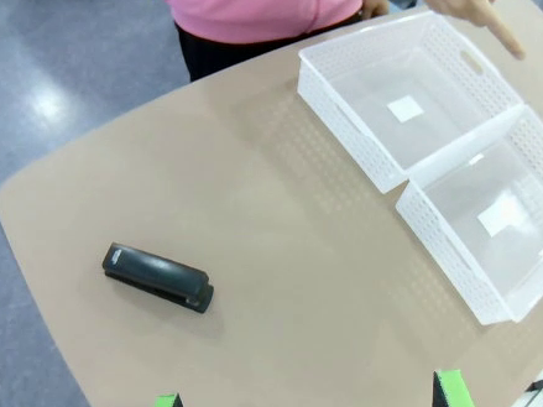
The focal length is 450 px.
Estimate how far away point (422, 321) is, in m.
0.52
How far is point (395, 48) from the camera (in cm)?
64.0
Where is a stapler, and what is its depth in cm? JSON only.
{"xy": [158, 276], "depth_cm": 43.3}
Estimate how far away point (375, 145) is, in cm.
51.0
